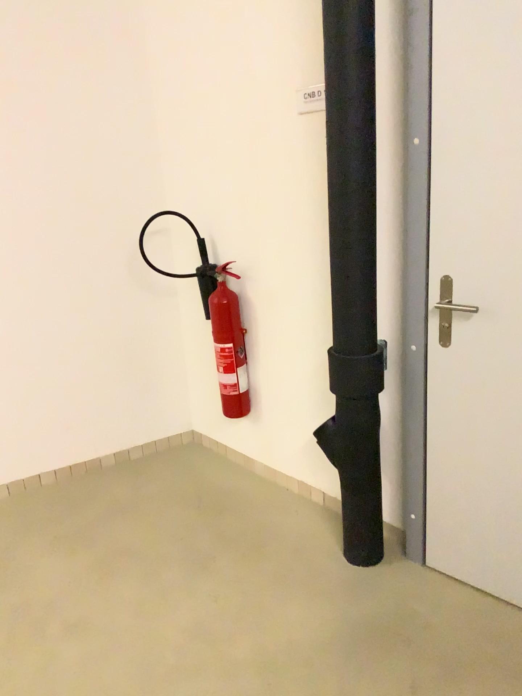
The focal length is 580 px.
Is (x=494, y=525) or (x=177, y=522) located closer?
(x=494, y=525)

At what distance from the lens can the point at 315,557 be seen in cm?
221

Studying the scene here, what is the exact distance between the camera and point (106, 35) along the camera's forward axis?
102 inches

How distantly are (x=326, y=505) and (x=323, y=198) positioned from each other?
1.31 metres

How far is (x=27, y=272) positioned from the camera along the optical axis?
8.63ft

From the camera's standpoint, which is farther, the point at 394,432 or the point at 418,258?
the point at 394,432

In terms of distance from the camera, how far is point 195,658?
1.81m

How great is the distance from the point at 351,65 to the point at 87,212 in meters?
1.52

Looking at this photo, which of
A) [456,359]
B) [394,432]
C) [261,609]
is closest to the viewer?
[456,359]

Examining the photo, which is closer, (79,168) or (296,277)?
(296,277)

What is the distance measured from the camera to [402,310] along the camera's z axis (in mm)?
1982

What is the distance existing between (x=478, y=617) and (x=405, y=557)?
345mm

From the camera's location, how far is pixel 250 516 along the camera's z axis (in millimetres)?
2510

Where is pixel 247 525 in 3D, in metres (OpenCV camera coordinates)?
(-0.05, 0.78, 2.45)

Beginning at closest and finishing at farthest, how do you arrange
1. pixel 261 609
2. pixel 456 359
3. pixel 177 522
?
1. pixel 456 359
2. pixel 261 609
3. pixel 177 522

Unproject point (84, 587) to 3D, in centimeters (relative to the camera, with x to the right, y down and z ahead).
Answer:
(-66, 93, 216)

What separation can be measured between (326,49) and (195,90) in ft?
3.10

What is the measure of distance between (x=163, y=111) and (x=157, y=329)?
105cm

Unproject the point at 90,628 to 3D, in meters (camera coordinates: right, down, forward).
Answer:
(-0.58, 0.98, 1.97)

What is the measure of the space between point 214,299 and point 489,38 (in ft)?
4.76

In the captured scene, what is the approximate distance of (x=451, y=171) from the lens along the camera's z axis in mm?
1665

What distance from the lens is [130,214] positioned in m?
2.83

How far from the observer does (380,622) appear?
1889 mm
